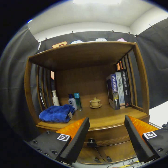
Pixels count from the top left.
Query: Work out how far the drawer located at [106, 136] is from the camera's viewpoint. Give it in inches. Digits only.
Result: 9.4
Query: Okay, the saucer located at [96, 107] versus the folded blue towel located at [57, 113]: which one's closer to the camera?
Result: folded blue towel
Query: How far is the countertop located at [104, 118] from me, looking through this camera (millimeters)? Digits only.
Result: 327
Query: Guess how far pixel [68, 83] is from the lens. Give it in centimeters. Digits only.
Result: 67.7
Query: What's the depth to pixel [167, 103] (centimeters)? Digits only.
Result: 41.0
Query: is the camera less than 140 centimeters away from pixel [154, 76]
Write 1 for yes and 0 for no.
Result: 1
